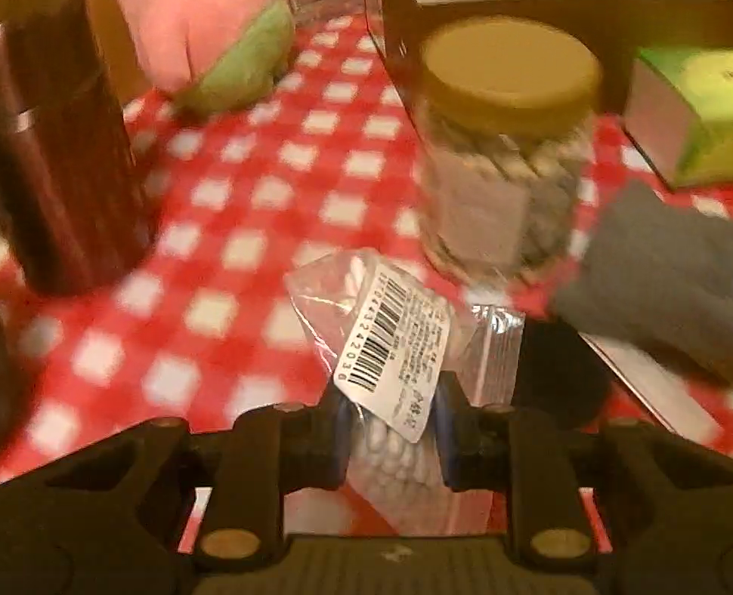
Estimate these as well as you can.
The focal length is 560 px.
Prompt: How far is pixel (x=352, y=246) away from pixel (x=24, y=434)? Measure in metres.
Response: ~0.243 m

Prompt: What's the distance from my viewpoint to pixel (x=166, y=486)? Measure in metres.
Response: ~0.081 m

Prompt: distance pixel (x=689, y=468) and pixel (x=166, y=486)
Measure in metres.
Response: ~0.082 m

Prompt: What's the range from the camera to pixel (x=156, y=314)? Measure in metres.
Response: ~0.342 m

